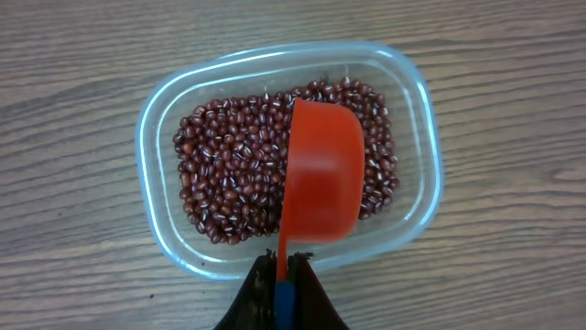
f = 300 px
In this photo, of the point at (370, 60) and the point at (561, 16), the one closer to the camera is the point at (370, 60).
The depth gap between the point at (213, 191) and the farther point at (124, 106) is 37 mm.
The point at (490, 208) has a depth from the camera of 240 mm.
